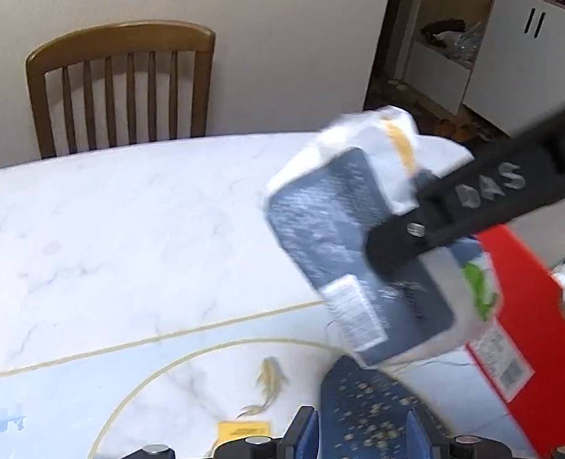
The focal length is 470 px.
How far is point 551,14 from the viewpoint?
1885mm

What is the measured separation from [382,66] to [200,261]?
10.159 ft

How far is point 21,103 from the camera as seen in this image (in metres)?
1.033

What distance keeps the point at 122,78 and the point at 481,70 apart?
208.7 centimetres

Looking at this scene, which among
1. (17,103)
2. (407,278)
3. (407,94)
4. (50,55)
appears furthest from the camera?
(407,94)

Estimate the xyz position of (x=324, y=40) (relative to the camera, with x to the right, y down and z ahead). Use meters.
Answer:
(0.102, -0.550, 1.271)

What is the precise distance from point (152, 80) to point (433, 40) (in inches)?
91.48

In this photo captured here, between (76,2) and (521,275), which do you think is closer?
(521,275)

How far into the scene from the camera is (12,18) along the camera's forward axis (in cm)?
89.7

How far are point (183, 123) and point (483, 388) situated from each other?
105.1 centimetres

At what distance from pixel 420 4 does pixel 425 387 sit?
3097mm

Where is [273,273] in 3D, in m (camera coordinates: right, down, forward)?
(-0.008, 0.037, 0.396)

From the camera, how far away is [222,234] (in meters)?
0.433

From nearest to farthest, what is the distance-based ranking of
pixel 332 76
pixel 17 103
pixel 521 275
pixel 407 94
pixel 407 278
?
pixel 407 278 < pixel 521 275 < pixel 17 103 < pixel 332 76 < pixel 407 94

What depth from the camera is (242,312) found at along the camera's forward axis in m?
0.357

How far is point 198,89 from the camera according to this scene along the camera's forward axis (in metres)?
1.117

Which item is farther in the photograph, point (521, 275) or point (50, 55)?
point (50, 55)

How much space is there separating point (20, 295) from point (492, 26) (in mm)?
2641

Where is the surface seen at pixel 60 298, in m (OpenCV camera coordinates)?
(-0.185, 0.049, 0.352)

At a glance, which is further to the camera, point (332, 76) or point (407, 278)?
point (332, 76)

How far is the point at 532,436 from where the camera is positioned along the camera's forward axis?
0.882 feet

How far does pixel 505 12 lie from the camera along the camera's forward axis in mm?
2157

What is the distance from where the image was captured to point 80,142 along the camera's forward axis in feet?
3.615
